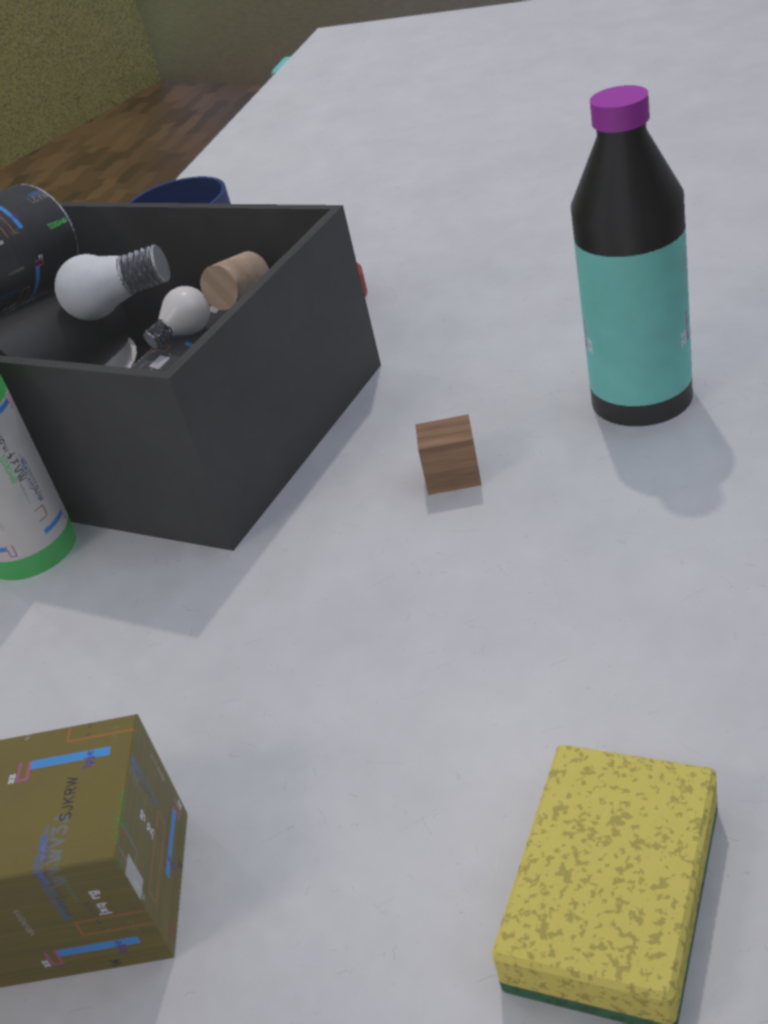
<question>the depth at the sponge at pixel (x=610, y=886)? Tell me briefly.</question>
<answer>Its depth is about 42.4cm.</answer>
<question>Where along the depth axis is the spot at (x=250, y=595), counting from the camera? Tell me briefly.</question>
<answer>Around 63.4cm.</answer>
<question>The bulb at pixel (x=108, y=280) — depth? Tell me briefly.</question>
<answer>About 73.8cm from the camera.</answer>
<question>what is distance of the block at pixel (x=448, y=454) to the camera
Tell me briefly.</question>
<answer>Maybe 65.5cm.</answer>
